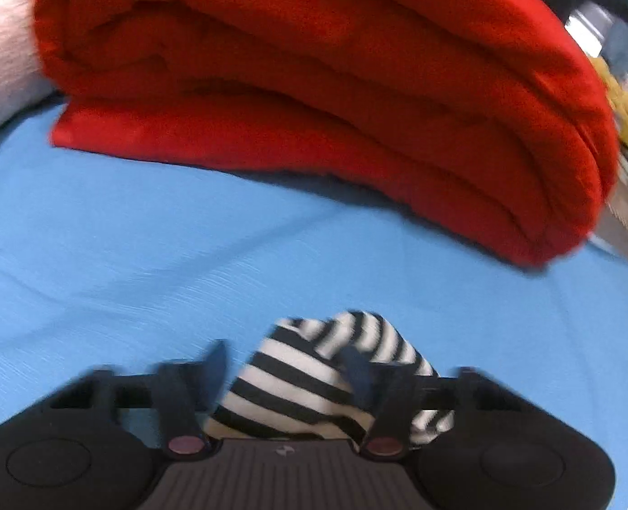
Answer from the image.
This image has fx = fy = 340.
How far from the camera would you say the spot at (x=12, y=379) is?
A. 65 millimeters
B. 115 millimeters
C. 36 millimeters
B.
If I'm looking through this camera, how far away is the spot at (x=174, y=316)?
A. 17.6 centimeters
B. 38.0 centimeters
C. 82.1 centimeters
A.
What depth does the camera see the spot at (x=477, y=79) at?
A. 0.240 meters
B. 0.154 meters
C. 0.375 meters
B.
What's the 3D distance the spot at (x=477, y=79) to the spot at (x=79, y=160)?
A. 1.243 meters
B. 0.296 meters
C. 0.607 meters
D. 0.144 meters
B.
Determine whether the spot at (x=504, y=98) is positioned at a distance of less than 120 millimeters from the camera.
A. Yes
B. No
B.
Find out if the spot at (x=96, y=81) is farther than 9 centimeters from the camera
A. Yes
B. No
A.
